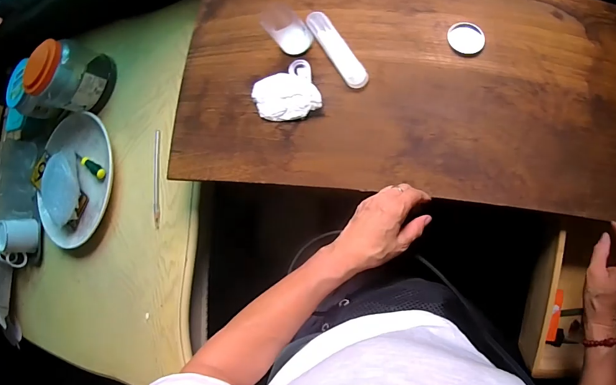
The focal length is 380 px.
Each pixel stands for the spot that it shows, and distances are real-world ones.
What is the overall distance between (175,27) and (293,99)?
513mm

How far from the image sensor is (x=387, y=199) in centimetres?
41.1

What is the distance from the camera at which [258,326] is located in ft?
1.210

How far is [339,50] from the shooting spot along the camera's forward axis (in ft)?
1.682

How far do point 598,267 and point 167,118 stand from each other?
75.6 cm

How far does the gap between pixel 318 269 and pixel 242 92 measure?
1.005 ft

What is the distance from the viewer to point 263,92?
537 millimetres

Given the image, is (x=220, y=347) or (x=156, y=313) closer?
(x=220, y=347)

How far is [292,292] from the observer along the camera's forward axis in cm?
38.3

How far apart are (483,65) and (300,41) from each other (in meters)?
0.250

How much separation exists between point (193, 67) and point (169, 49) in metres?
0.241

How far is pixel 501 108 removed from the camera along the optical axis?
1.464ft

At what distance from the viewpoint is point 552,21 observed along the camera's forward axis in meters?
0.426

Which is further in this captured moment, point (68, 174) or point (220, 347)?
point (68, 174)

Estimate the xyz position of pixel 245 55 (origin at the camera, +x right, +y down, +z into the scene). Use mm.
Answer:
(-100, -216, 571)

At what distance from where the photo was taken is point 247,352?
358 millimetres

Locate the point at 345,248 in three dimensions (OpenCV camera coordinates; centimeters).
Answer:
(3.9, 5.8, 39.9)

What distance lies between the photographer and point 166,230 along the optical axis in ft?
2.314

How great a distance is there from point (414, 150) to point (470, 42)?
17.3 cm

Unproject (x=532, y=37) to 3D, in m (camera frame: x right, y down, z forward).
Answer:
(0.300, -0.229, 0.435)
